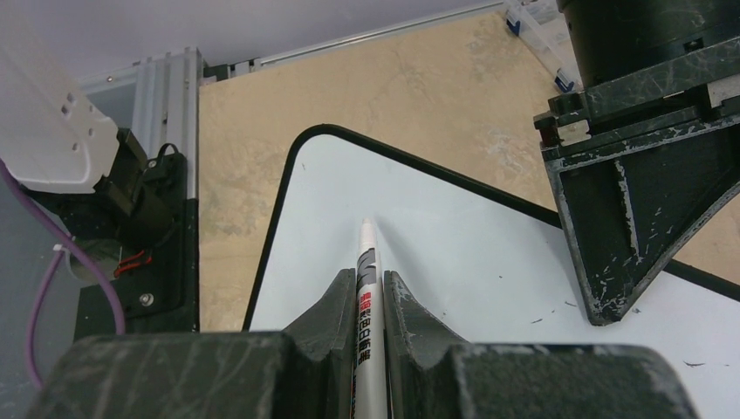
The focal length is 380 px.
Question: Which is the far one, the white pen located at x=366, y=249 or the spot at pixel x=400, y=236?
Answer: The spot at pixel x=400, y=236

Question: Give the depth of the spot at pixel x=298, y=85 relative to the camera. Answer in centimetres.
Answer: 51.3cm

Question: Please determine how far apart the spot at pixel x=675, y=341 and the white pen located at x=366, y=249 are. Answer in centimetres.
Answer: 13.5cm

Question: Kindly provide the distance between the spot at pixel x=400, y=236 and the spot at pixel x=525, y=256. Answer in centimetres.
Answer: 6.2cm

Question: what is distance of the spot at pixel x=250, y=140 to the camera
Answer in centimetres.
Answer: 48.1cm

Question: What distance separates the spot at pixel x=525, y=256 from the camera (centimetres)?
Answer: 17.7cm

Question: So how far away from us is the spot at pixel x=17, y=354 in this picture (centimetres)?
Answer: 38.6cm

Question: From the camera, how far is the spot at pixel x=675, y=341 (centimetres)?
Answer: 15.7cm

